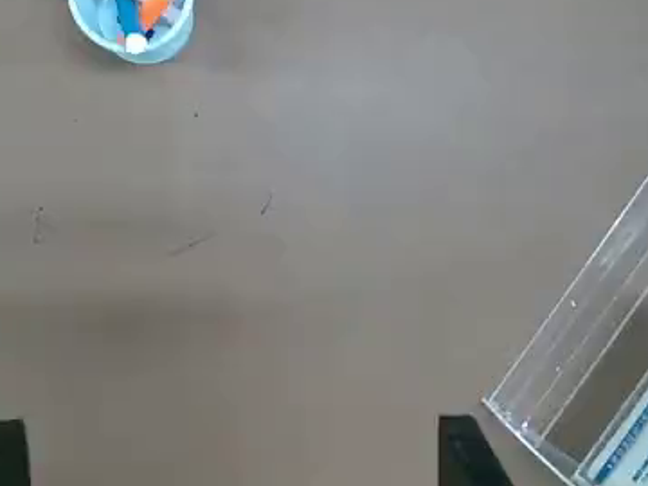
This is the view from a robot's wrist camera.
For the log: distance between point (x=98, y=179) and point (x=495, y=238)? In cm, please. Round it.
35 cm

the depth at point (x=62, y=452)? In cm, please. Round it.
61 cm

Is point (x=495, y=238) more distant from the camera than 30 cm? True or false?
True

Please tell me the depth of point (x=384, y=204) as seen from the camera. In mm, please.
619 mm

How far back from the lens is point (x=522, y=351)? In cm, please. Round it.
65 cm

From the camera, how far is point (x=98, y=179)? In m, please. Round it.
0.59 m

